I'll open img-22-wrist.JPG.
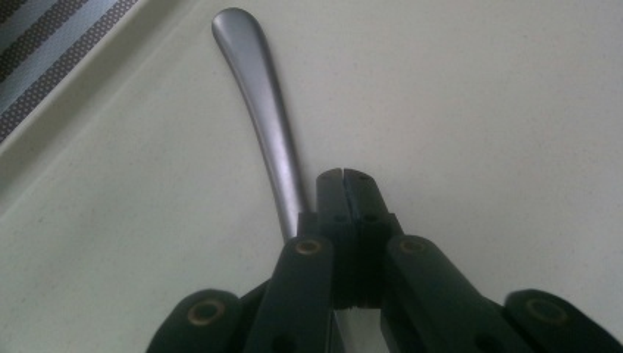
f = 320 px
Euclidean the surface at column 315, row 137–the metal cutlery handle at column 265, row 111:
21 millimetres
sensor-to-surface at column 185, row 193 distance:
116 millimetres
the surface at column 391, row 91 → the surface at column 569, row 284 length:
93 millimetres
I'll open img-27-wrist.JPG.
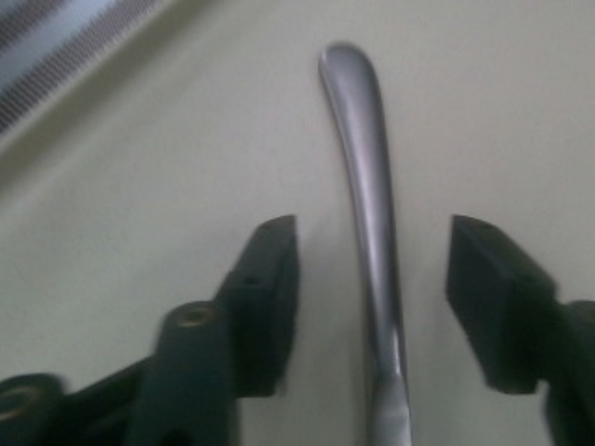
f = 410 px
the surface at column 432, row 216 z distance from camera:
128 millimetres
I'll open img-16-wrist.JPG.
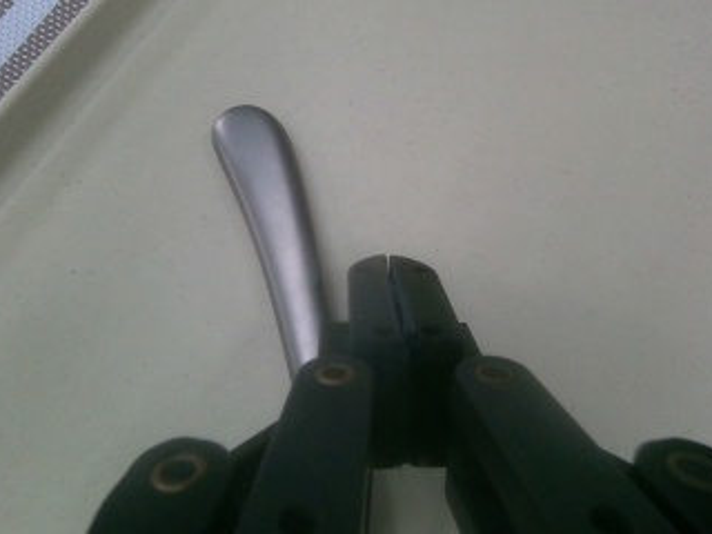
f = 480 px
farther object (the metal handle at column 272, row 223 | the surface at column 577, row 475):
The metal handle at column 272, row 223
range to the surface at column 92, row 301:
115 millimetres
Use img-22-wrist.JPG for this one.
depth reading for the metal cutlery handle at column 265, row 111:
120 millimetres
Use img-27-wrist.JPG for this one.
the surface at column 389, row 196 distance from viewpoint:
126 millimetres
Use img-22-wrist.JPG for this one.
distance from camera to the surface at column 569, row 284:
111 millimetres
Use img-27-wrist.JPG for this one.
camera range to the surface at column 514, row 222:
128 millimetres
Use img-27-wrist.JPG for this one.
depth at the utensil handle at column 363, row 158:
127 millimetres
